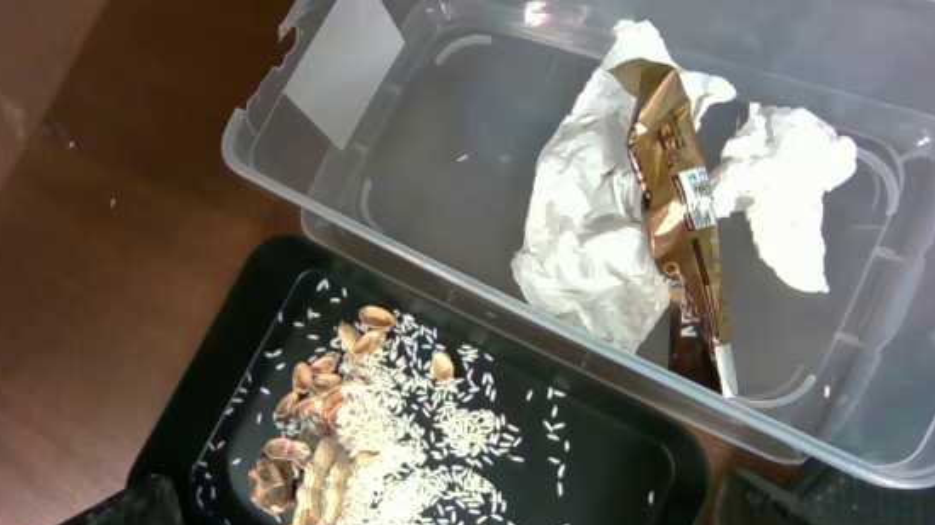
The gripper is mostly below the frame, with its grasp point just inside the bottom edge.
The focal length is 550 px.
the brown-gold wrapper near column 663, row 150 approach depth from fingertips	21 centimetres
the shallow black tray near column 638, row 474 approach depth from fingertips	14 centimetres
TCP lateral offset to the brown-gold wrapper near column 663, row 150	10 centimetres to the right
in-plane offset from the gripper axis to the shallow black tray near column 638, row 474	10 centimetres to the right / 13 centimetres down
